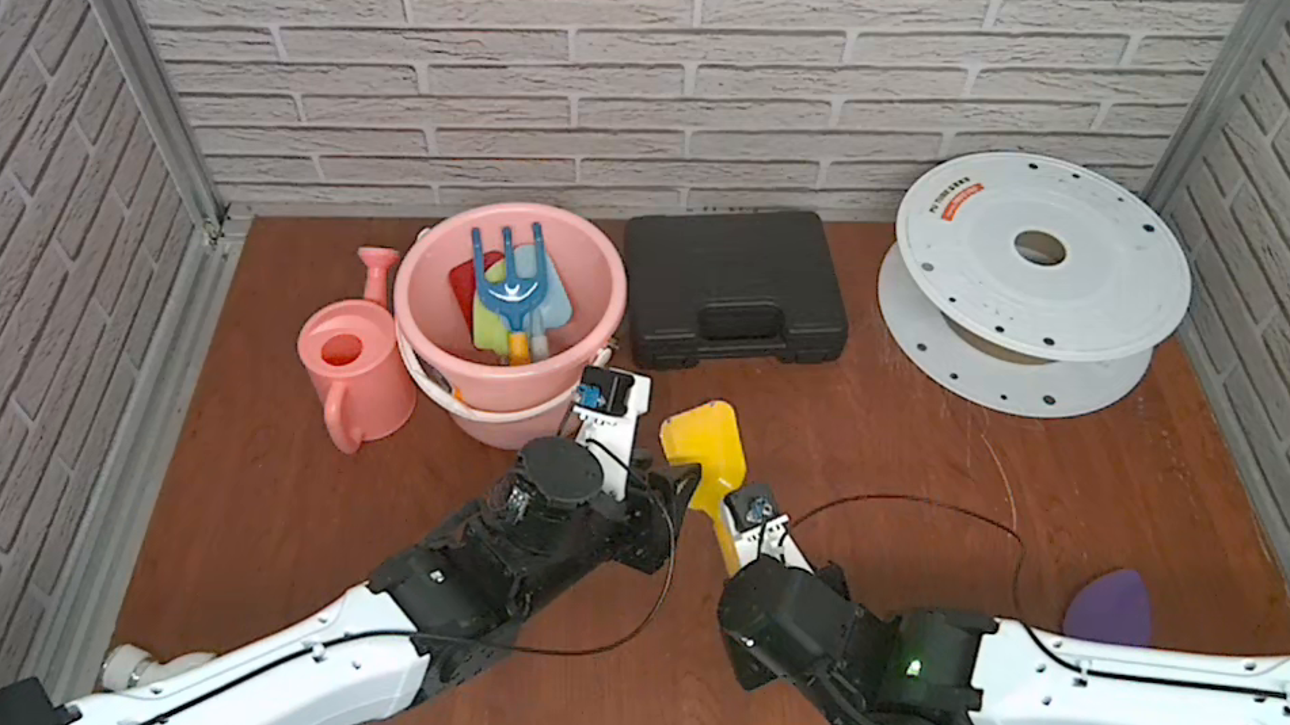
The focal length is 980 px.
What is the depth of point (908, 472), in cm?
100.6
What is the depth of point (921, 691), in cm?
57.1
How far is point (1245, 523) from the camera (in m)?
0.97
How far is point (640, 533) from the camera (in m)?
0.70
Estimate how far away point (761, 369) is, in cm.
108.0
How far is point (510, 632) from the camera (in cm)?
60.3
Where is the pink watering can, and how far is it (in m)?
(369, 390), 0.945 m
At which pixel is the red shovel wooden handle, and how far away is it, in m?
(463, 293), 1.000 m
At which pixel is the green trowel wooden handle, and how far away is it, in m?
(490, 328), 1.000 m
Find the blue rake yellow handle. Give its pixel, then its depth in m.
(516, 308), 0.991 m
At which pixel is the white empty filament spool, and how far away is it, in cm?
(1039, 286), 103.8 cm
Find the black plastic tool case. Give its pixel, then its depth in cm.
(767, 285), 109.9 cm
